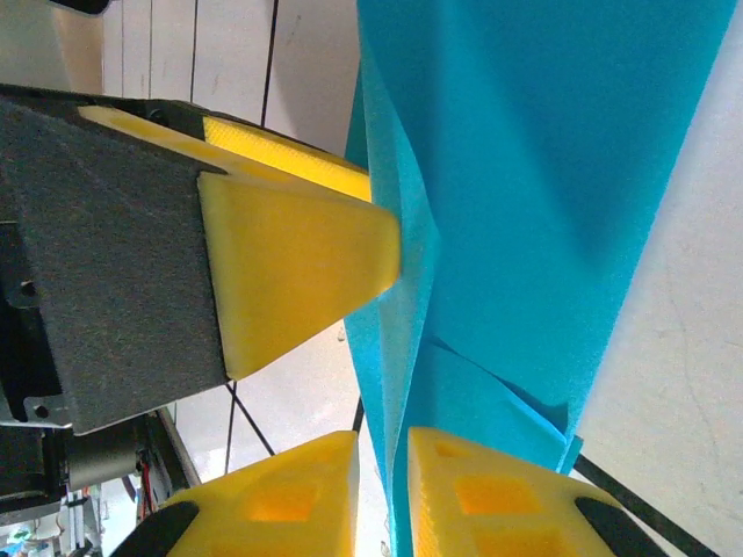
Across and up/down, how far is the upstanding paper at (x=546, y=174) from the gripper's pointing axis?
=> 3.4 cm right / 5.0 cm up
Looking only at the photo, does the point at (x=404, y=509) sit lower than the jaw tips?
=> yes
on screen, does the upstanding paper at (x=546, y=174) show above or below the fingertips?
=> above
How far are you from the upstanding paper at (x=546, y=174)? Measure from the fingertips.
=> 6.6 cm
